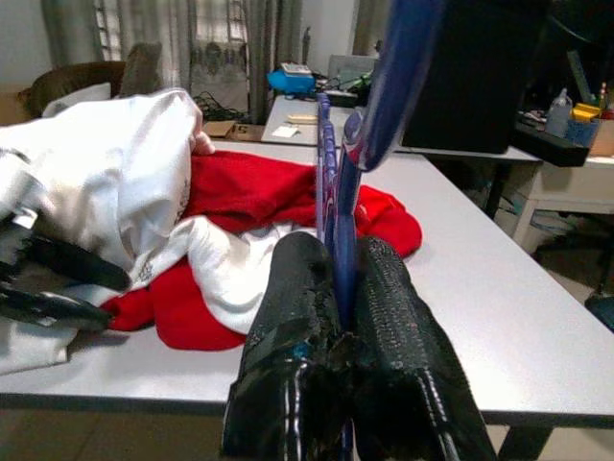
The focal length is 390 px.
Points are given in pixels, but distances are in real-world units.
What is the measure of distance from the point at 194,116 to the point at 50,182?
12.6cm

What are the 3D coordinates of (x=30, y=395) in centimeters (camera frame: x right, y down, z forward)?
(-18.5, 11.2, 26.8)

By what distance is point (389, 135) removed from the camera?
57mm

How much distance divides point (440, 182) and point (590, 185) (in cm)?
51.0

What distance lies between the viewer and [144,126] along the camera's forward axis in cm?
33.4

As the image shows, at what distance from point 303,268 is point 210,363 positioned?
0.255m

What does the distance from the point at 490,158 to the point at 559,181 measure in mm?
191

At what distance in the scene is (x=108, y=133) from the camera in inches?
13.06

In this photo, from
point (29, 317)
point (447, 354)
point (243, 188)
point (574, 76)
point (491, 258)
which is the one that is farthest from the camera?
point (574, 76)

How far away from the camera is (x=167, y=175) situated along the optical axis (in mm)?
321

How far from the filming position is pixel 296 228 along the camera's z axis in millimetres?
364

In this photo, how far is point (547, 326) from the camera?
0.373 metres

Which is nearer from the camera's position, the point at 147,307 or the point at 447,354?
the point at 447,354

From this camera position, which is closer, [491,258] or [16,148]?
[16,148]

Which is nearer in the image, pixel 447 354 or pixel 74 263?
pixel 447 354

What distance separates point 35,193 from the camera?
0.807 ft

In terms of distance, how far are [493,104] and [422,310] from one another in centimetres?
99.2

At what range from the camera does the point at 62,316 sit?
27.1cm

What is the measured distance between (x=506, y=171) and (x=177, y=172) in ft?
3.046

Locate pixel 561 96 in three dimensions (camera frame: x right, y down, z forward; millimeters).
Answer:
(668, -343, 1009)

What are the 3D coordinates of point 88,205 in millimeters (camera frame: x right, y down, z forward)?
(-172, -19, 315)

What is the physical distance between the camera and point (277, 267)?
0.079m

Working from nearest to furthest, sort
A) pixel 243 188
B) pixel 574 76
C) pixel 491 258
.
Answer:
pixel 243 188 → pixel 491 258 → pixel 574 76
